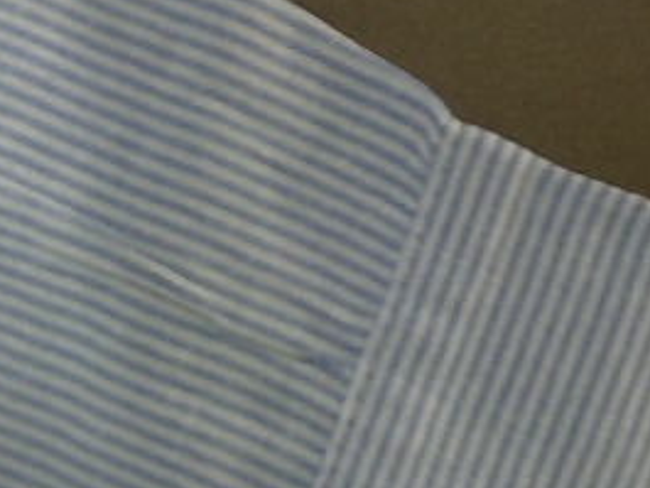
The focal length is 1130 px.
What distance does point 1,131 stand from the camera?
0.158m

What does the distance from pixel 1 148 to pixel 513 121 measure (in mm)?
70

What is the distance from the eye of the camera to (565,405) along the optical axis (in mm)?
150

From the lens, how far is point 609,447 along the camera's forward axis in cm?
15.0

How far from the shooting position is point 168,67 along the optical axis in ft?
0.512

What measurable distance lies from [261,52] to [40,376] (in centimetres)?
5.3

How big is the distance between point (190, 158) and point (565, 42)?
0.053 meters

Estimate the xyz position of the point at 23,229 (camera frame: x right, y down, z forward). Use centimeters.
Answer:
(-4.1, -0.2, 15.7)

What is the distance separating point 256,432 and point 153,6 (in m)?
0.060

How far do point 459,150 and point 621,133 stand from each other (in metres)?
0.022

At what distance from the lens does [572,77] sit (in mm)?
153

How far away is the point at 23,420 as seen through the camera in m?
0.154

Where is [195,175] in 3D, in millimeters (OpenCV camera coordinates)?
(-18, -9, 155)

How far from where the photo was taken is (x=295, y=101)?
155 mm

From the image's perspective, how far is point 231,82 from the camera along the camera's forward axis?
155 millimetres

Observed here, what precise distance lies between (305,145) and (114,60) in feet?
0.095

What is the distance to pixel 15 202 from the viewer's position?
157 mm

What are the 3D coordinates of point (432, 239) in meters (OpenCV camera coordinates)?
(0.015, -0.001, 0.152)
